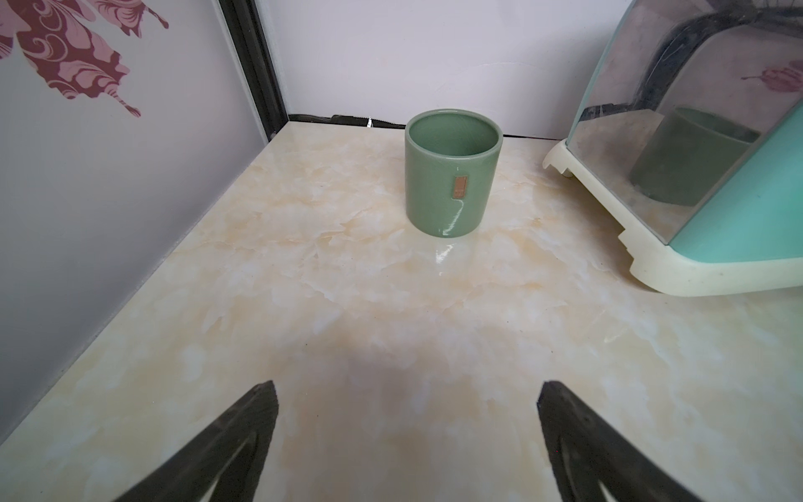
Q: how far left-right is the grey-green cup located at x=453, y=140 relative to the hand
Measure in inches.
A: right: 1.8
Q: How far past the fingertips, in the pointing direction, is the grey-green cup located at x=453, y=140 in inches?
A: 8.3
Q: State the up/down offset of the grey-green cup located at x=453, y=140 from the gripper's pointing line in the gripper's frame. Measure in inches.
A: up: 1.9
